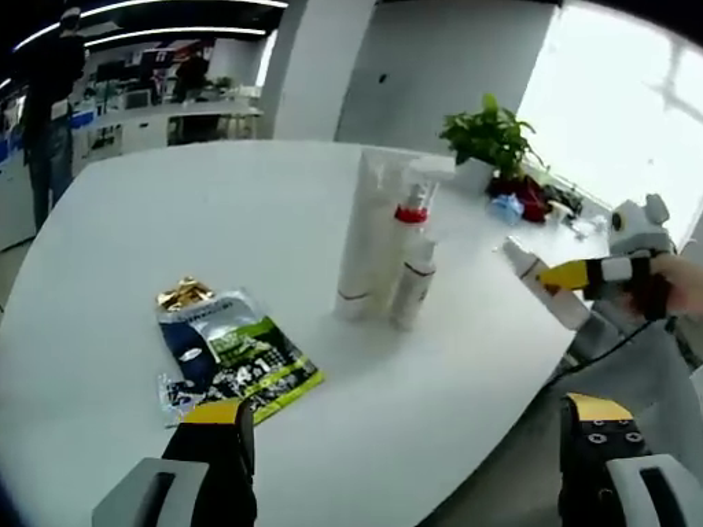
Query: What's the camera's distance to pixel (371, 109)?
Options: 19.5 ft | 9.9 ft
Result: 9.9 ft
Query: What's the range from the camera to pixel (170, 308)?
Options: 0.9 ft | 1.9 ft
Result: 0.9 ft
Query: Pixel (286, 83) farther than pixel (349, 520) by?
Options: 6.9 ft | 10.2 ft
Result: 6.9 ft
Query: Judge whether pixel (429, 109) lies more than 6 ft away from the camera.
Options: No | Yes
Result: Yes
